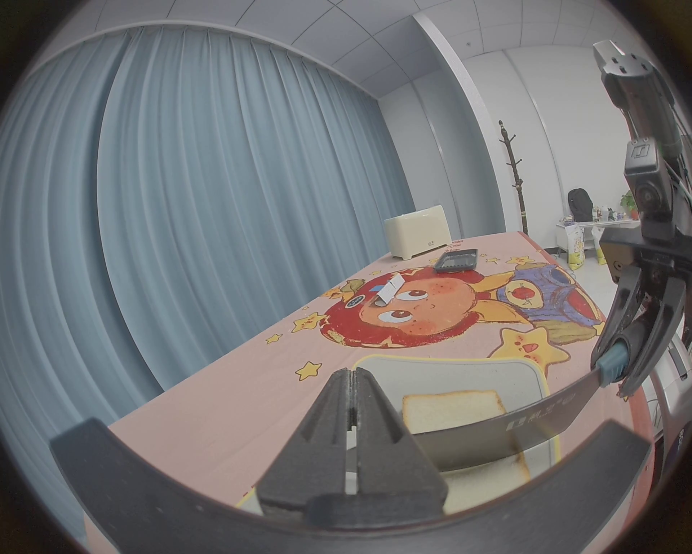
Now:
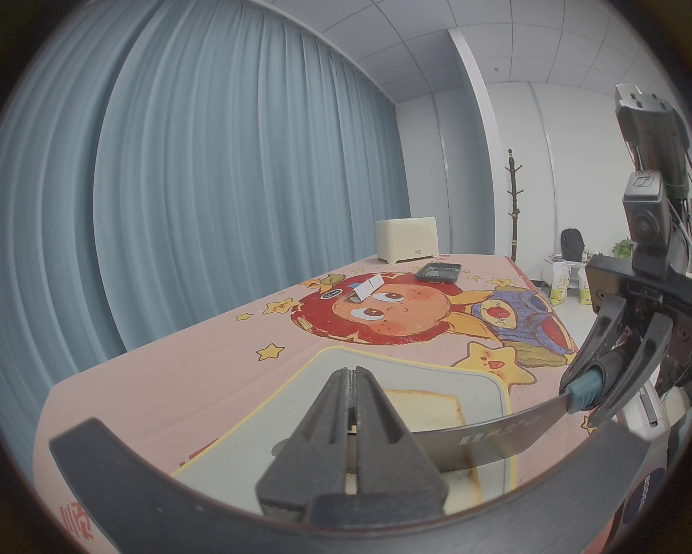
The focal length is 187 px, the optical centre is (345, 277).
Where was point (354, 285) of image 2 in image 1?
[375, 288]
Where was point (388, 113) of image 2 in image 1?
[373, 110]
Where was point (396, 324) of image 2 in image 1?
[426, 322]
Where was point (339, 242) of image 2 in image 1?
[350, 246]
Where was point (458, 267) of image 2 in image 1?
[475, 252]
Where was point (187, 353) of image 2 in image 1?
[227, 384]
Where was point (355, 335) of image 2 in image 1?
[388, 341]
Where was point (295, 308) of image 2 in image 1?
[323, 322]
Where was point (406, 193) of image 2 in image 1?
[406, 185]
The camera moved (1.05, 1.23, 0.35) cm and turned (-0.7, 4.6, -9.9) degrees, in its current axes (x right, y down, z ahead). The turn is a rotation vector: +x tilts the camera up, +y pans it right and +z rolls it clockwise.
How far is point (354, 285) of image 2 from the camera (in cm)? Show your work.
Match in image 1: (375, 288)
Lens distortion: small
With the camera's turn undone = (375, 288) rotated by (0.7, -4.6, 9.9) degrees = (358, 289)
Shift in x = 358 - 354 = 4 px, too small to triangulate
Depth ≈ 45.9 cm
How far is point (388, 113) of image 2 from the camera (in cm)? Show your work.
Match in image 1: (373, 110)
Lens distortion: too large to triangulate
Depth ≈ 178.0 cm
